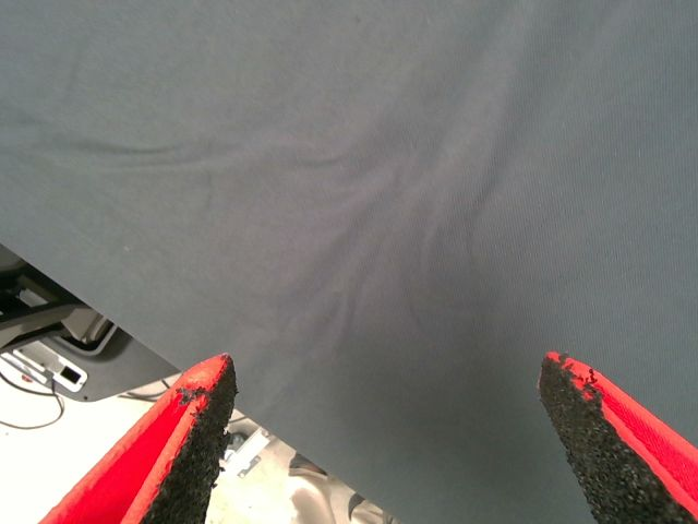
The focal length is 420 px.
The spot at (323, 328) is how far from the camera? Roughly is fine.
21 cm
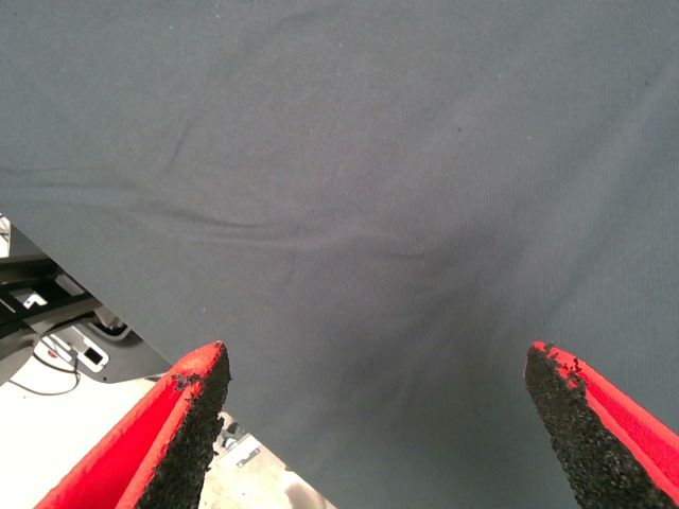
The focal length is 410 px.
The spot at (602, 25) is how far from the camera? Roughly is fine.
16 cm
